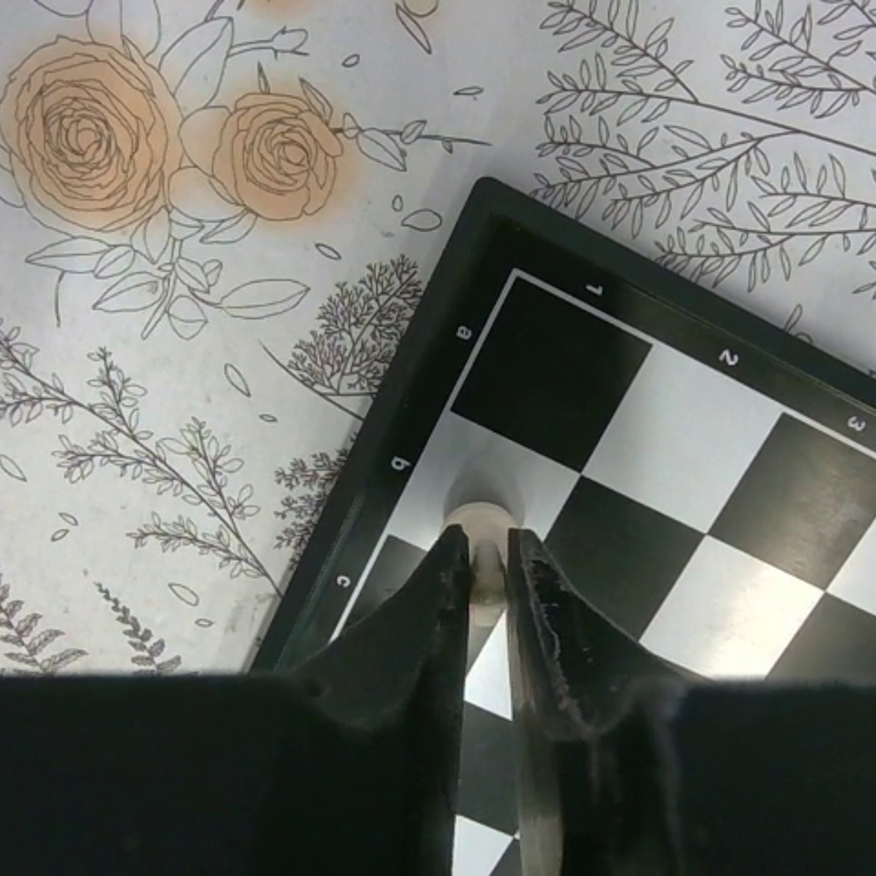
> Along the direction of approach, how far does the board at 802,530 lie ahead of the tips? (in millimetres) A rough figure will do.
Approx. 16 millimetres.
> For the next grasp on the board at 802,530, shift left or shift right?
Hmm, right.
